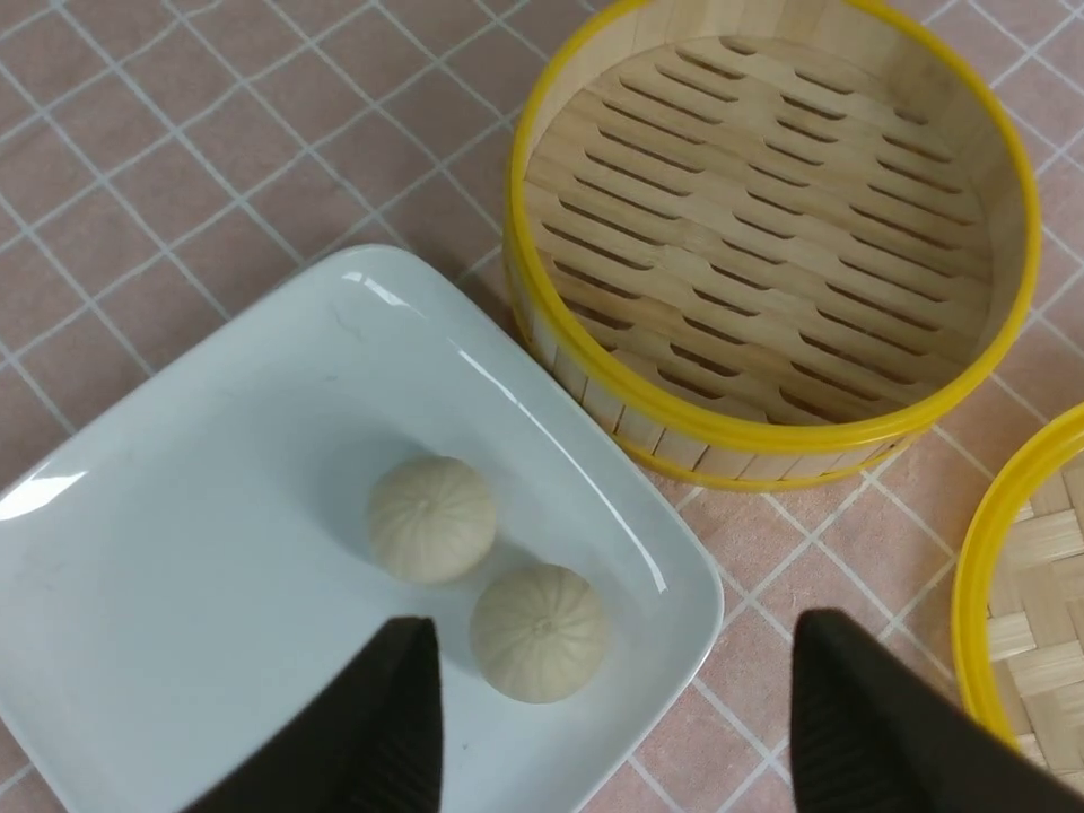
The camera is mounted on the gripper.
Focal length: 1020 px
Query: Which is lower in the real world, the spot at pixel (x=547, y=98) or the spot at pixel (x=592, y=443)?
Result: The spot at pixel (x=592, y=443) is lower.
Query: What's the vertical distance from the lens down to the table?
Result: It's 42.6 cm up.
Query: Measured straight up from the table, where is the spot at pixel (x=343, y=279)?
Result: It's 1.9 cm up.
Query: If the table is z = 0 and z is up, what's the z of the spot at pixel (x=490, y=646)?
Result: Its height is 3.6 cm.
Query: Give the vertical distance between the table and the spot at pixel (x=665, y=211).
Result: It's 2.5 cm up.
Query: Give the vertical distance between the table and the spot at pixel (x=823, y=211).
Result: It's 2.5 cm up.
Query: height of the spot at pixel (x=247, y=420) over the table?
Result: Its height is 0.0 cm.
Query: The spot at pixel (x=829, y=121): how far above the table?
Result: It's 2.6 cm up.
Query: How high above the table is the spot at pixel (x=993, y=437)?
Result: Its height is 0.0 cm.
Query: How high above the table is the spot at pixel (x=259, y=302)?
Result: It's 1.7 cm up.
